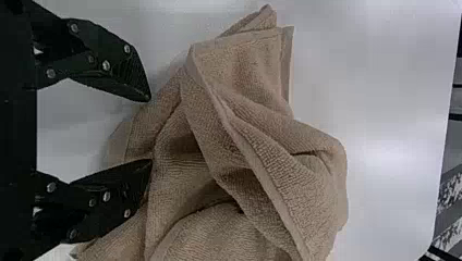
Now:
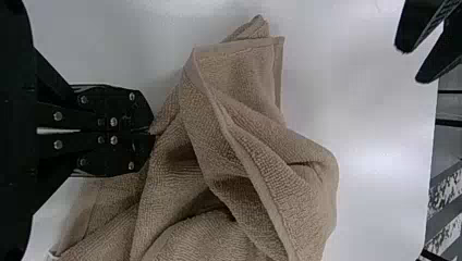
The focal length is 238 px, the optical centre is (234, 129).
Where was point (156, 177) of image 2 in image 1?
[162, 168]
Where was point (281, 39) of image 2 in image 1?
[290, 29]
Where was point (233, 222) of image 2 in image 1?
[241, 214]
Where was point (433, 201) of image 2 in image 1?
[441, 198]
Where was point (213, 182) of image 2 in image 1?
[219, 175]
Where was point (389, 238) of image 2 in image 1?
[397, 233]
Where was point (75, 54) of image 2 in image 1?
hidden
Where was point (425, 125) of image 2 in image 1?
[439, 119]
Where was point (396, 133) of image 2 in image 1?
[408, 127]
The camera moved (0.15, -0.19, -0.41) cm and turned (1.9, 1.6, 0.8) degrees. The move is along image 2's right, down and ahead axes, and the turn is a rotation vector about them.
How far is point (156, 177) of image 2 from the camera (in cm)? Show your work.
Match in image 1: (162, 168)
Lens distortion: small
With the camera's turn undone = (162, 168) rotated by (-1.9, -1.6, -0.8) degrees = (155, 178)
Shift in x = 155 - 156 = -1 px, too small to triangulate
Depth ≈ 18.8 cm
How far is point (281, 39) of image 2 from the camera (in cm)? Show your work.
Match in image 1: (290, 29)
Lens distortion: small
With the camera's turn undone = (290, 29) rotated by (-1.9, -1.6, -0.8) degrees = (281, 38)
Shift in y = 38 - 39 = -1 px, too small to triangulate
Depth ≈ 25.4 cm
